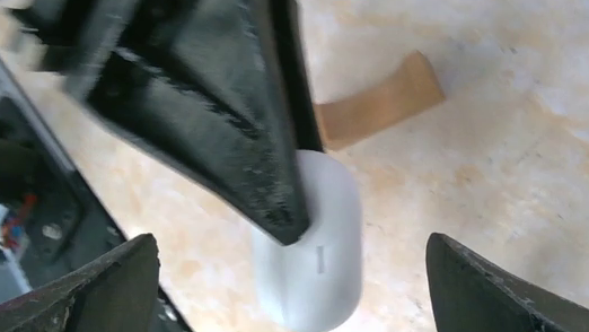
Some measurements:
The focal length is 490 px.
Input: Is the curved wooden block at pixel [406, 94] leftward or rightward of the gripper? Reply in plain English.
Output: Right, I think.
Input: How far forward is the curved wooden block at pixel [406, 94], measured from the fingertips along where the gripper points? (Unit: centimetres) Reply in plain English.
Output: Roughly 13.0 centimetres ahead of the tips.
